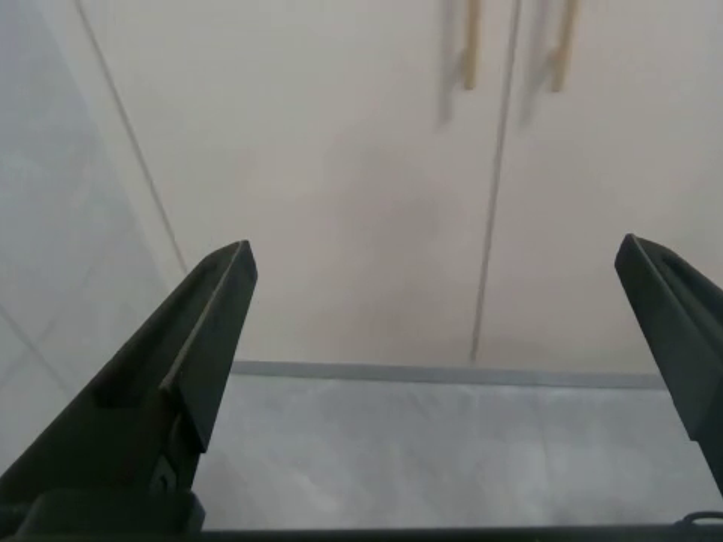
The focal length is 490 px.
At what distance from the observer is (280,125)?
437mm

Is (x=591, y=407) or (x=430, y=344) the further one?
(x=591, y=407)

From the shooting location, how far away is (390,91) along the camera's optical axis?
0.404 m

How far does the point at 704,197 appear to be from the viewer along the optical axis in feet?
1.423

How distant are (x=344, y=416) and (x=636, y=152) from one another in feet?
1.822

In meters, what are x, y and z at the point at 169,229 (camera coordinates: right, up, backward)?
(-0.196, 0.043, -0.528)

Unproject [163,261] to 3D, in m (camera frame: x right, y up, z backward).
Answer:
(-0.210, 0.011, -0.549)

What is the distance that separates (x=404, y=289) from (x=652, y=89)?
0.990 ft

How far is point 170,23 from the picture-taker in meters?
0.394

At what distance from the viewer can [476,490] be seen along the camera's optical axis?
68.0 centimetres

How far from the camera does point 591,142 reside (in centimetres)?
41.2

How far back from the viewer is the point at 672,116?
38.9 centimetres

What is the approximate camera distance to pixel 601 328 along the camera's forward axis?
562 mm

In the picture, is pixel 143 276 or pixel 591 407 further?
pixel 591 407

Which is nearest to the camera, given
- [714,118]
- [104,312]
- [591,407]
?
[714,118]

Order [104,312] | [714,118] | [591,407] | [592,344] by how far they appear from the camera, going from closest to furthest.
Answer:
1. [714,118]
2. [104,312]
3. [592,344]
4. [591,407]

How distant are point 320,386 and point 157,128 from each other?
1.606 feet

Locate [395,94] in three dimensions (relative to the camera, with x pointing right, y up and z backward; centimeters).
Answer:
(2.9, 14.5, -40.5)

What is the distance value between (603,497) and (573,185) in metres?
0.469

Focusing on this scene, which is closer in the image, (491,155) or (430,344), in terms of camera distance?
(491,155)

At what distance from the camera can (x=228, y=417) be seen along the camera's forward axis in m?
0.790

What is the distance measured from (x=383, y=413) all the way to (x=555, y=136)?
50.9cm

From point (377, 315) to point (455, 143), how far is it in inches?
9.14
